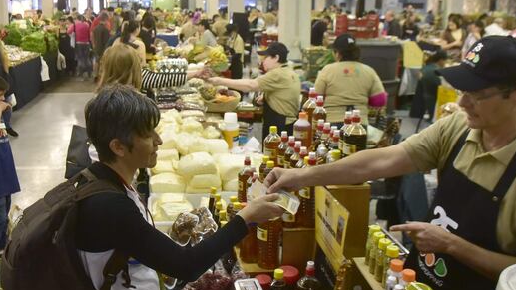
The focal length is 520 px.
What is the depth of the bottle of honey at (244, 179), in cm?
282.6
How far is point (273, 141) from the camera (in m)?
2.996
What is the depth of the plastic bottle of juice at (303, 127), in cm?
316.0
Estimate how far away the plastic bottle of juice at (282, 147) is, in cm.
288.5
